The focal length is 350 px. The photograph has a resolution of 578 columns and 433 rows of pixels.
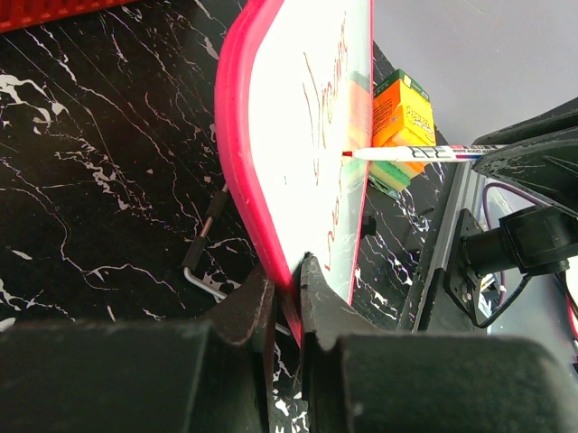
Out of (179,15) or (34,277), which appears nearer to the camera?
(34,277)

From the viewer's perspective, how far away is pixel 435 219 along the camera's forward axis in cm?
54.6

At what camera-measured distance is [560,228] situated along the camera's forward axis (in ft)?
1.415

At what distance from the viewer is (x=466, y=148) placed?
22.3 cm

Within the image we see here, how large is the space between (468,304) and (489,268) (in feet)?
0.222

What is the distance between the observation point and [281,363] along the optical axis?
28.3 cm

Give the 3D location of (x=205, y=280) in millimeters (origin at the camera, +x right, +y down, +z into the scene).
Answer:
(-65, 46, 268)

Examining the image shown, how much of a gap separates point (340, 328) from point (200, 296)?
0.201 meters

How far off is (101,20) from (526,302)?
76.5 cm

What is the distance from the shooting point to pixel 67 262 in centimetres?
21.6

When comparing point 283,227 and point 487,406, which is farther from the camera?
point 283,227

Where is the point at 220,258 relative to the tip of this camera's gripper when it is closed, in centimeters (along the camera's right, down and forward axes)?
(-5.4, 1.2, 13.5)

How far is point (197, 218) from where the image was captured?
0.283 m

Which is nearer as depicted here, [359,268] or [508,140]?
[508,140]

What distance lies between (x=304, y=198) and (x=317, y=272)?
3.2 centimetres

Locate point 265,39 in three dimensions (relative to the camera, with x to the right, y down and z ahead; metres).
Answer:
(-0.006, -0.044, 0.086)

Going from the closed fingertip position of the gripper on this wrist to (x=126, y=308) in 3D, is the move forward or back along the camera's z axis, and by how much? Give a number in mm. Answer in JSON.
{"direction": "forward", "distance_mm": 78}

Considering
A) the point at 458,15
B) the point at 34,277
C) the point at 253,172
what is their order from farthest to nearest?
1. the point at 458,15
2. the point at 34,277
3. the point at 253,172

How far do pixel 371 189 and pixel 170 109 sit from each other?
0.878 feet

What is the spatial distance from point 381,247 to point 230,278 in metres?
0.215

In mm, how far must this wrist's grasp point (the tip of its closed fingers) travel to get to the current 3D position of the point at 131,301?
136

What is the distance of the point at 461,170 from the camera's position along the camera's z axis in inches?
26.86

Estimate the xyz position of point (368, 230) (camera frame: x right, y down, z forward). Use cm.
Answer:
(8.6, 1.2, 39.1)

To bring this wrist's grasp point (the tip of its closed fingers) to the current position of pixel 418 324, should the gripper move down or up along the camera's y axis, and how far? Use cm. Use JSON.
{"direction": "down", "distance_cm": 10.8}

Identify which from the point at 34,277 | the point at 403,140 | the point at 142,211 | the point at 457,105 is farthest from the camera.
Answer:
the point at 457,105

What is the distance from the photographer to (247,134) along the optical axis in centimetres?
8.0

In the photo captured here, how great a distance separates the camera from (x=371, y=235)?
421mm
